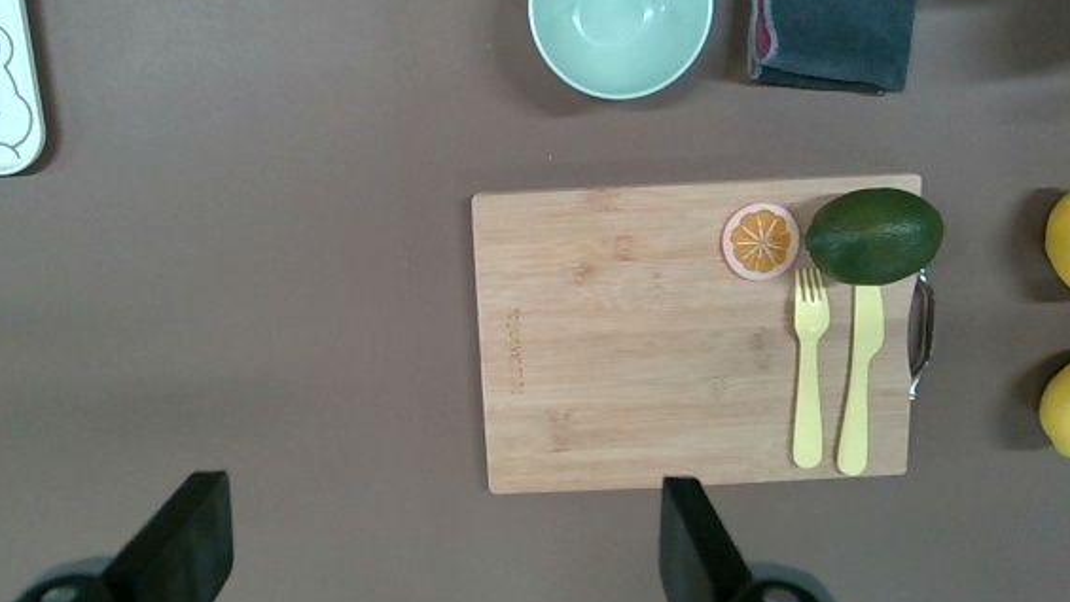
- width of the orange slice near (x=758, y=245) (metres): 0.06
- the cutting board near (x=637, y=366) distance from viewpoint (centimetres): 56
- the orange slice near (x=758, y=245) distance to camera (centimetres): 53
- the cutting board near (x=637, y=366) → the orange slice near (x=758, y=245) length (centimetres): 13
